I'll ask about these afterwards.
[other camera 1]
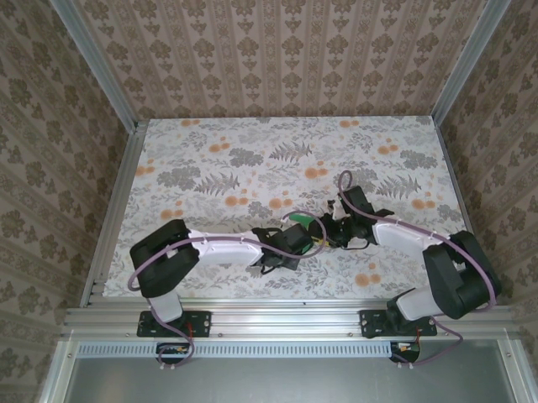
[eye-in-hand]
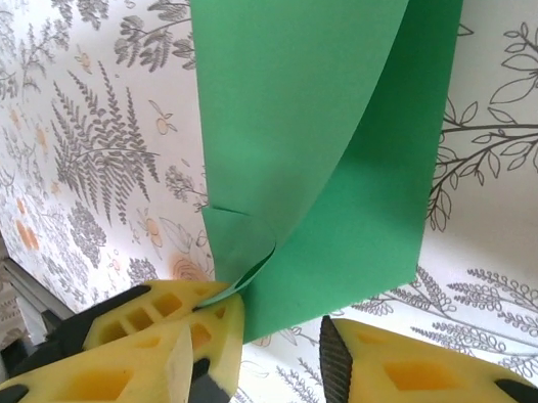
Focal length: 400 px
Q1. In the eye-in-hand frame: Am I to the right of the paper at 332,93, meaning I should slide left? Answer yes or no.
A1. No

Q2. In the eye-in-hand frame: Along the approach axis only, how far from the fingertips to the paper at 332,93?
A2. 4.5 cm or so.

